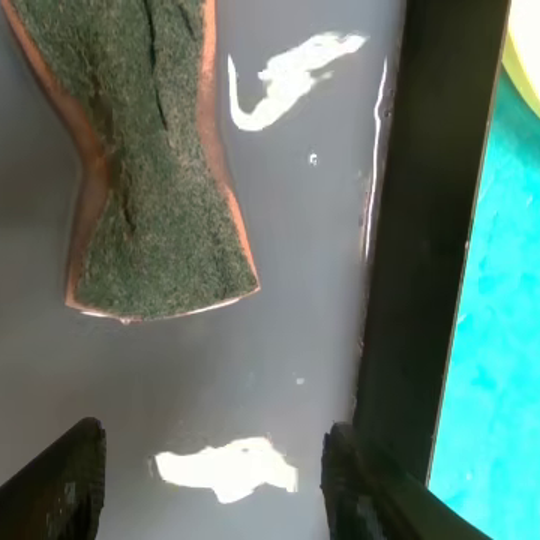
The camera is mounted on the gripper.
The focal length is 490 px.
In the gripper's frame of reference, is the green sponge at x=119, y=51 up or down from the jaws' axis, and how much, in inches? 2.7 inches up.
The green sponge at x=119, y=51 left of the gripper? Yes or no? Yes.
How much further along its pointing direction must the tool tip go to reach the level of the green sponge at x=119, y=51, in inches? ~1.9 inches.
